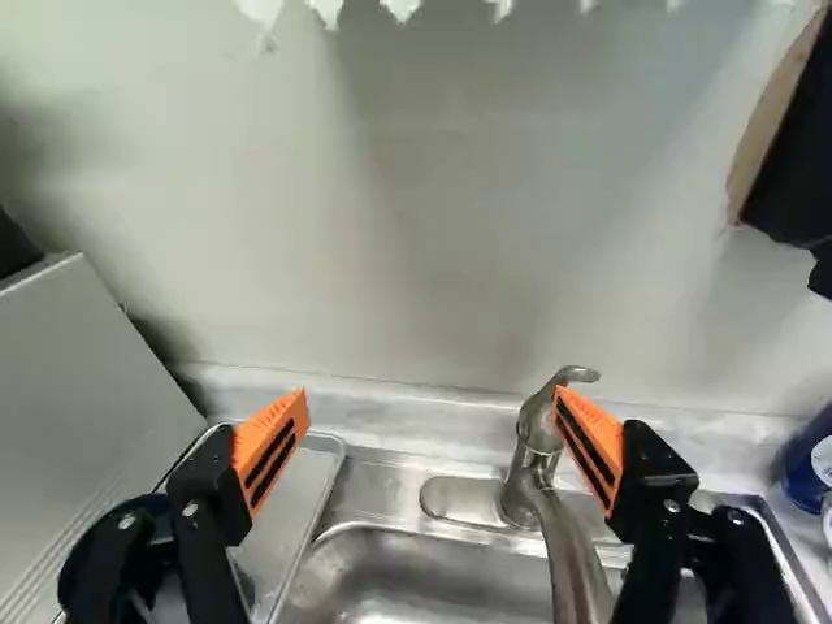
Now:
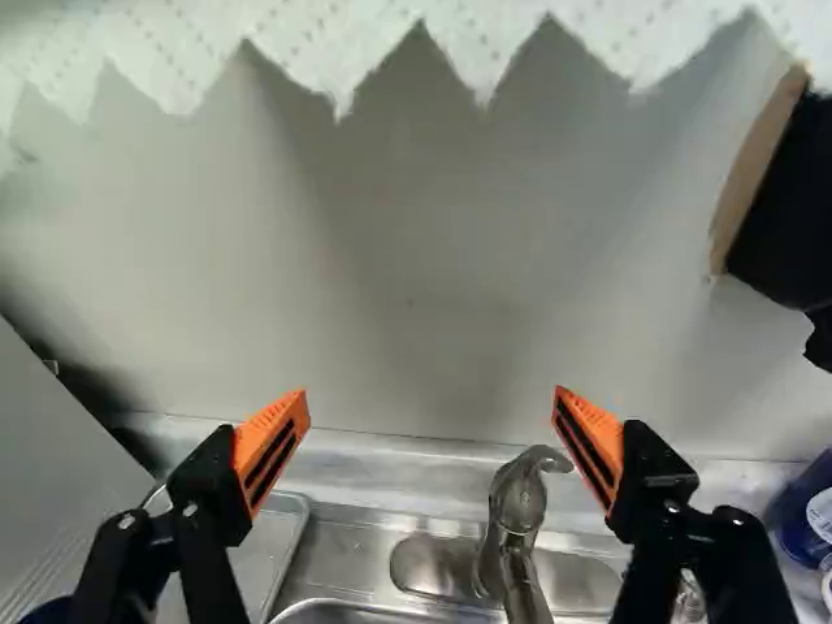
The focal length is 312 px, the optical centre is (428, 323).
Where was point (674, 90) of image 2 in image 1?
[696, 55]
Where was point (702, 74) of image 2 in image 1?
[721, 42]
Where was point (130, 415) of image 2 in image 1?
[184, 364]
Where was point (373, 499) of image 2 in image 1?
[404, 443]
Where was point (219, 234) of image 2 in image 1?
[283, 189]
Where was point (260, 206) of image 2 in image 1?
[323, 161]
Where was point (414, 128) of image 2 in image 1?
[465, 88]
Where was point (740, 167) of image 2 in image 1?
[753, 125]
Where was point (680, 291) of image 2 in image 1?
[697, 243]
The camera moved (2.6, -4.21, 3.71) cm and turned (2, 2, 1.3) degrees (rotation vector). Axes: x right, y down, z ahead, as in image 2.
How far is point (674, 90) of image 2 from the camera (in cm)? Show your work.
Match in image 1: (696, 55)
Lens distortion: too large to triangulate
Depth ≈ 18.2 cm
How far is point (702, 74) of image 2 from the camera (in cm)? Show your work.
Match in image 1: (721, 42)
Lens distortion: too large to triangulate
Depth ≈ 17.7 cm
